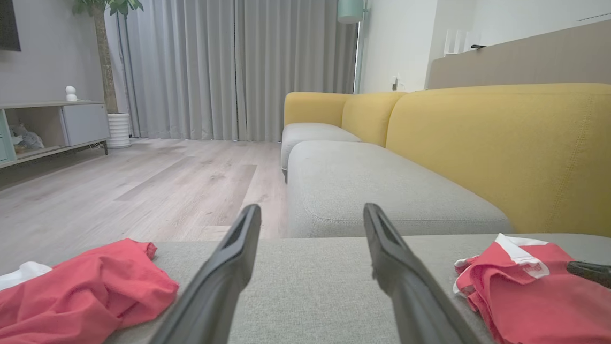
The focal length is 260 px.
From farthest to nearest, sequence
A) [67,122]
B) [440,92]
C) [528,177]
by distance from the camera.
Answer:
[67,122] > [440,92] > [528,177]

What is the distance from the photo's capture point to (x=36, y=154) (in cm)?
175.9

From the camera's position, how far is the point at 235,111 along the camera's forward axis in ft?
11.593

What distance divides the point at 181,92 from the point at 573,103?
3693mm

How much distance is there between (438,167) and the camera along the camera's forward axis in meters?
1.059

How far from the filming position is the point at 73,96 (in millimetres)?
2308

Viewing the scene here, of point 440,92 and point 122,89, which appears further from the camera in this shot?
point 122,89

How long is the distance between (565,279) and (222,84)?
3.684 meters

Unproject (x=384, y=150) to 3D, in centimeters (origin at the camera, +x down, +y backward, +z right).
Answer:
(-10.9, -137.2, 41.5)

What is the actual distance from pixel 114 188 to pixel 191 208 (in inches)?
25.47

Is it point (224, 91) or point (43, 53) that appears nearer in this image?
point (43, 53)

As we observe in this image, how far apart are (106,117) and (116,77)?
1.087 m

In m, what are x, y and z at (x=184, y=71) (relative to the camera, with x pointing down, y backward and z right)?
(-1.256, -3.373, -1.512)

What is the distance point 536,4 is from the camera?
1209 mm

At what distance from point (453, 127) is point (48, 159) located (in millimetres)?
3081

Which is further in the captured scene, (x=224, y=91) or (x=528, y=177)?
(x=224, y=91)

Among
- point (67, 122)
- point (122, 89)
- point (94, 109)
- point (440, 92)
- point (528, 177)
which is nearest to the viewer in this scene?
point (528, 177)

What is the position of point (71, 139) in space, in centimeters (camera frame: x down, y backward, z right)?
(-25.9, -206.4, -185.3)

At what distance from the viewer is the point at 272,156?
2761 millimetres

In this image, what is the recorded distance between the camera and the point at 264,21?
333.8cm

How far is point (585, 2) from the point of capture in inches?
38.78

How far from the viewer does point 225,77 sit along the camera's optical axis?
11.271ft

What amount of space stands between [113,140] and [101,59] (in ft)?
2.600
